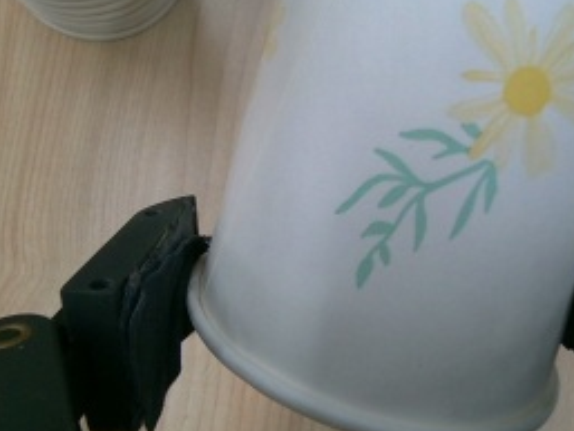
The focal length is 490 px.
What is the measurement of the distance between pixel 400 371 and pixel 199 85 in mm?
170

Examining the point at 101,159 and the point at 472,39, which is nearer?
the point at 472,39

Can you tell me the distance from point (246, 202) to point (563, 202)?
46mm

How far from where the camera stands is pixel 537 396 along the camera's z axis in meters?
0.076

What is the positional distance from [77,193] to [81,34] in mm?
66

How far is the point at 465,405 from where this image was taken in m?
0.069

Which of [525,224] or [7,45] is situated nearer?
[525,224]

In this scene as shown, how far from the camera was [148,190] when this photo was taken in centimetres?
20.4

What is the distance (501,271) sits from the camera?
0.214ft

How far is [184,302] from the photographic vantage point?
0.089m

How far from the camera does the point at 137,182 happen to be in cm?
20.5

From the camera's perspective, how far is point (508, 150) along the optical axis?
61mm

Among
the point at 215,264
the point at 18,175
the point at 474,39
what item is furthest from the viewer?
the point at 18,175

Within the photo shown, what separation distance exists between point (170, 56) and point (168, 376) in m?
0.161

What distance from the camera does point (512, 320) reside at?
0.068 meters

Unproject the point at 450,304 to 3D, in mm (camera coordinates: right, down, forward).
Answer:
(23, 12, 65)

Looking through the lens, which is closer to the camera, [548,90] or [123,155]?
[548,90]

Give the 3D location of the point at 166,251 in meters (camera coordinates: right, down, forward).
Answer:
(-0.020, 0.006, 0.082)

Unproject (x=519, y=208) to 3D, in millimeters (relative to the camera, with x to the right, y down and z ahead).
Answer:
(31, -1, 63)

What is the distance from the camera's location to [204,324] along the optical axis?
0.264 ft

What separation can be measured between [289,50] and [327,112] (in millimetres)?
11

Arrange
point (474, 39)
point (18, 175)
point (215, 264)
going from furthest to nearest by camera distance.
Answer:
point (18, 175) → point (215, 264) → point (474, 39)
